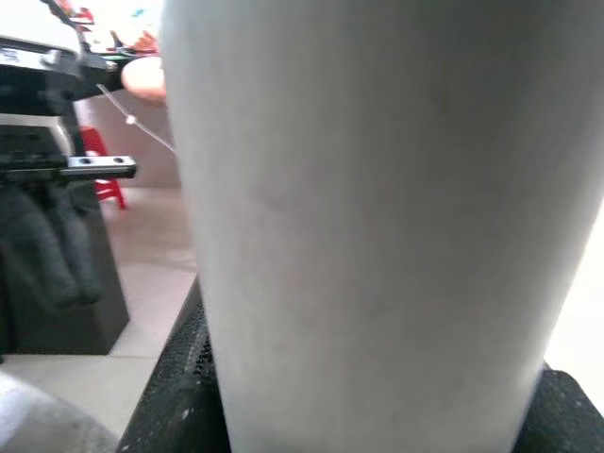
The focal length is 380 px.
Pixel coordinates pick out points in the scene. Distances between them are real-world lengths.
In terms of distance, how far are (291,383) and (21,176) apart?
0.676 ft

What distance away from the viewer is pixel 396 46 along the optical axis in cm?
3.9

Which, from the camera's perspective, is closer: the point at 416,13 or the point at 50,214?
the point at 416,13

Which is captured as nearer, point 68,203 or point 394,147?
point 394,147

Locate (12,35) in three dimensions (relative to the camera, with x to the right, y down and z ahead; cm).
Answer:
(-13.2, -8.5, 17.2)

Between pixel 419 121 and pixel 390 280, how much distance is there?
0.067 ft

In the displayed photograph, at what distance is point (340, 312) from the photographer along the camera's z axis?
5.2 centimetres

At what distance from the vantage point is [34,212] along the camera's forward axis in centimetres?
18.8

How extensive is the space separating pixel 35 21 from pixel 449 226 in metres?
0.22

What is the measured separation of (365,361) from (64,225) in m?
0.19

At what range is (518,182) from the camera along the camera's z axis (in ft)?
0.14

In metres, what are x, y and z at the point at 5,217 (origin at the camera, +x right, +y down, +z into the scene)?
(-0.144, -0.002, 0.183)

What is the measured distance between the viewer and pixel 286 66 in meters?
0.04

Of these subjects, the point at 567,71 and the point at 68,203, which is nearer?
the point at 567,71

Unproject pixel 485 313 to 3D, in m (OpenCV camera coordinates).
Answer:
(0.025, 0.013, 0.051)

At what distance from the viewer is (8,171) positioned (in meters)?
0.19

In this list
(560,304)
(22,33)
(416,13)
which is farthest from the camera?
(22,33)

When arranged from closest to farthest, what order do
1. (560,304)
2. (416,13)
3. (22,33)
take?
(416,13), (560,304), (22,33)

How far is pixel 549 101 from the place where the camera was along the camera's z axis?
41 mm

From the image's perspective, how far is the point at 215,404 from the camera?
6.2 cm

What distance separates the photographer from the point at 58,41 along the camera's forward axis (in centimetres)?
18.9

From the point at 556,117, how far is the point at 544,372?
0.05 meters
